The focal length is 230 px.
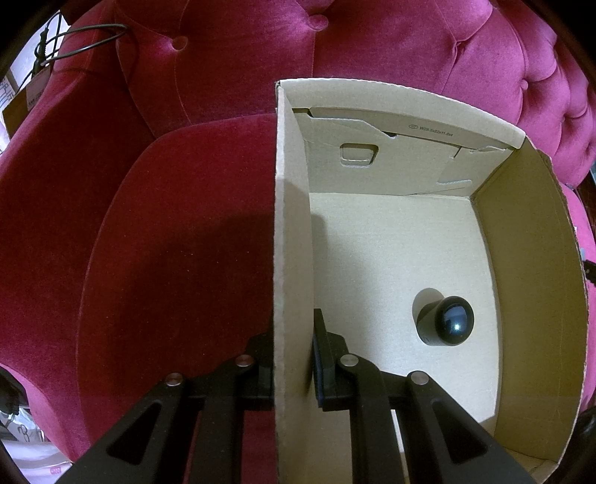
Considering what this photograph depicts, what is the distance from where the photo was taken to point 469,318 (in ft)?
0.421

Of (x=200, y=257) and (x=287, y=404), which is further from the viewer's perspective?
(x=200, y=257)

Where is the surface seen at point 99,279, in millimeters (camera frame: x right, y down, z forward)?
(-224, 26, 191)

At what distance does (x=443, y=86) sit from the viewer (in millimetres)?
201

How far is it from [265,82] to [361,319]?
30.5 centimetres

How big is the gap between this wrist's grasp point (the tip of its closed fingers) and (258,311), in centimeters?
5.4

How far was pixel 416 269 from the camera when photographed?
0.599ft

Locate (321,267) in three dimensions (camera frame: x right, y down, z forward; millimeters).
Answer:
(22, 9, 187)

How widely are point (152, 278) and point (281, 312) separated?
18.0 cm

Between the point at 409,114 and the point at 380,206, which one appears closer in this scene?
the point at 409,114

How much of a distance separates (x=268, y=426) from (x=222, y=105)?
38.2 centimetres

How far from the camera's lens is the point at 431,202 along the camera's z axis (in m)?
0.205

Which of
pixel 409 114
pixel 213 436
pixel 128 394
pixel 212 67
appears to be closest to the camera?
pixel 213 436

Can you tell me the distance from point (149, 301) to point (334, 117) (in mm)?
217

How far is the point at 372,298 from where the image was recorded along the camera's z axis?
17.7cm

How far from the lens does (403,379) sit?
7.1 centimetres

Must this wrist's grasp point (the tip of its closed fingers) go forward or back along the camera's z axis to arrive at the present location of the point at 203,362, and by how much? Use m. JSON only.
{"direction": "forward", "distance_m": 0.030}

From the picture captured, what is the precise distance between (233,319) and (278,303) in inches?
4.72

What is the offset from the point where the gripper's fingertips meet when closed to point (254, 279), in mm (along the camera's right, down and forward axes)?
(-33, -17, 55)

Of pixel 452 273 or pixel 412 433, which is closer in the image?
pixel 412 433

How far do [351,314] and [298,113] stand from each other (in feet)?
0.494

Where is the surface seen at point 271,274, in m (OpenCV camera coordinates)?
(-0.019, 0.014, 0.187)

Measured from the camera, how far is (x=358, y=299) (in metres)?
0.177

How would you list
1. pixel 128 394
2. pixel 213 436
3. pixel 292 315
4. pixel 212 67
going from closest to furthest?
pixel 213 436
pixel 292 315
pixel 128 394
pixel 212 67

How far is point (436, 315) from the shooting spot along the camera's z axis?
13.9 centimetres

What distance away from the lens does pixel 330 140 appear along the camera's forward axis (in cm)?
15.1

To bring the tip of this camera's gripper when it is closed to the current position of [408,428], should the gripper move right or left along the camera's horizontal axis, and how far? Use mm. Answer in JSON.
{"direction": "right", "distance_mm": 38}
